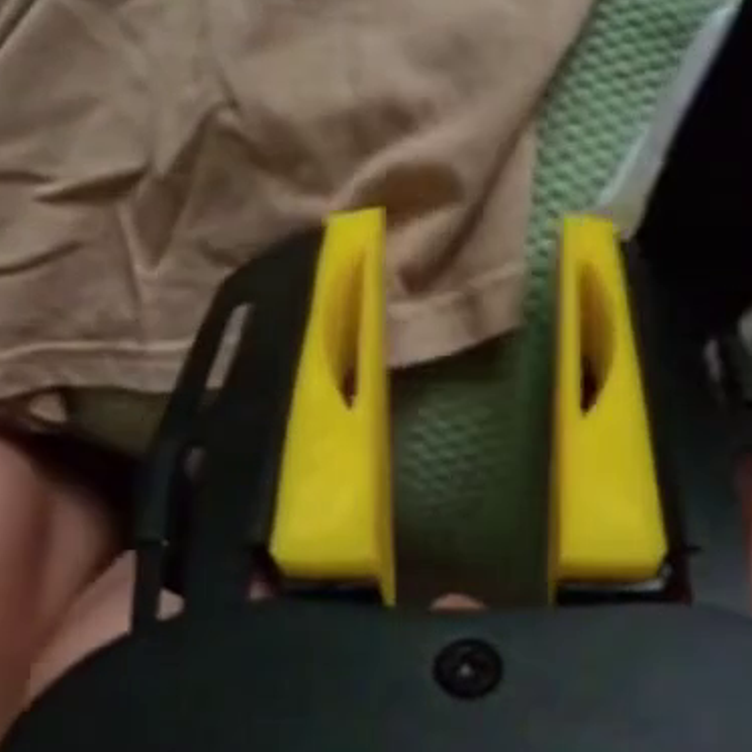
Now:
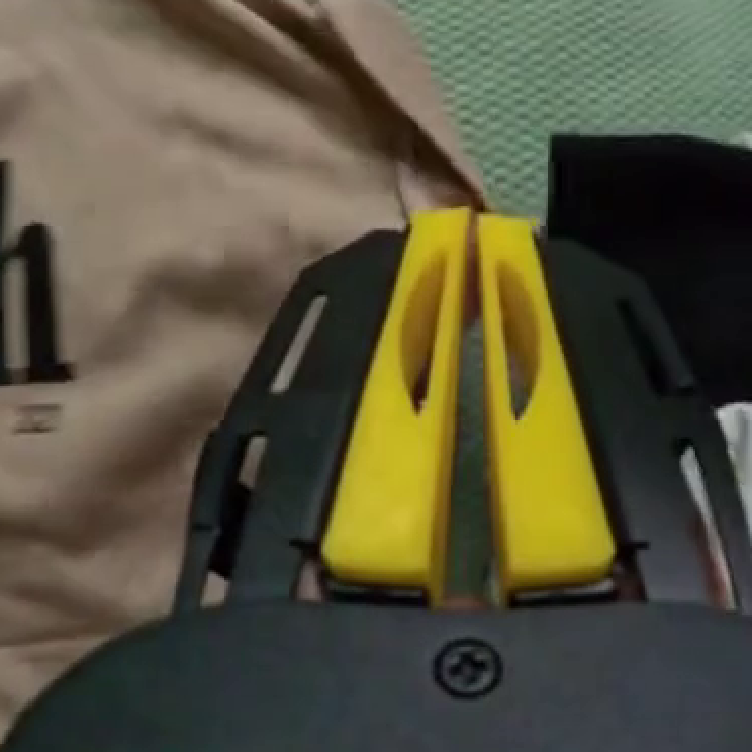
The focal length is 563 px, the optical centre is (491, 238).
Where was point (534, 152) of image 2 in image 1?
out of view
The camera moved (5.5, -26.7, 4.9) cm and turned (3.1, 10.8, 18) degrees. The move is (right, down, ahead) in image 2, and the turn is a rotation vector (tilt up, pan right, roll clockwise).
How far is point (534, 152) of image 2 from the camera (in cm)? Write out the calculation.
Match in image 1: out of view, so can't triangulate
Depth: about 26.9 cm
